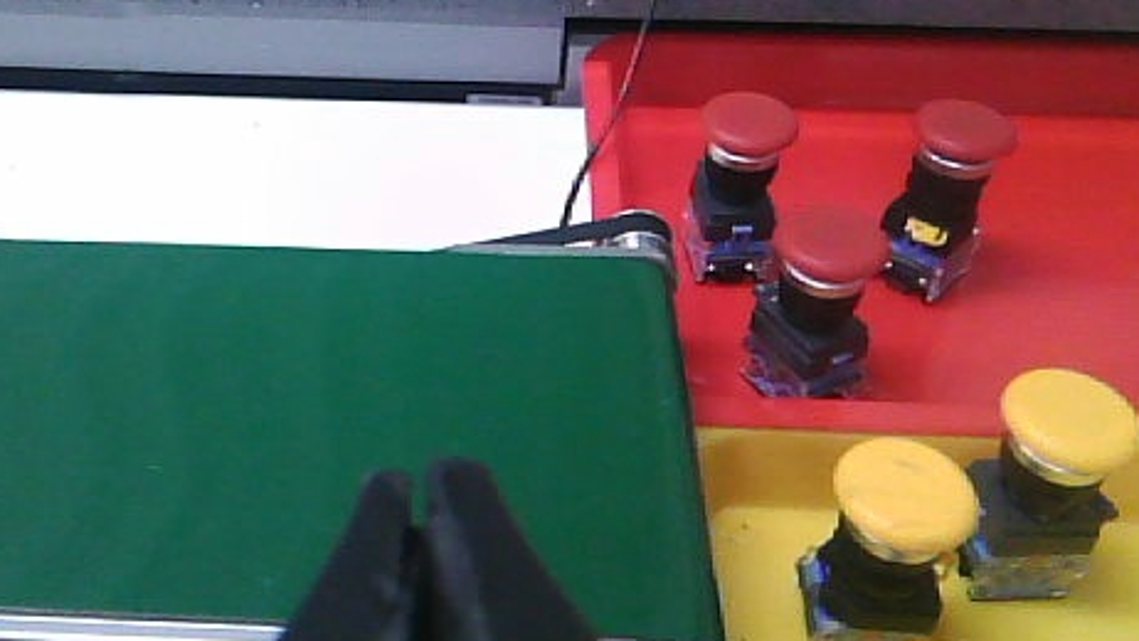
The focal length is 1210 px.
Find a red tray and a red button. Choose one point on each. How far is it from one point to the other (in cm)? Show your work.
Red tray: at (1090, 272), depth: about 51.2 cm
Red button: at (750, 124), depth: about 47.0 cm
Difference in the image plane: about 16.4 cm
Depth difference = 51.2 - 47.0 = 4.2 cm
Distance = sqrt(difference in the image plane^2 + depth difference^2) = sqrt(16.4^2 + 4.2^2) = 16.9 cm
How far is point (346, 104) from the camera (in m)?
0.621
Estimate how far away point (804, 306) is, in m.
0.423
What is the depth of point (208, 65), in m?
0.626
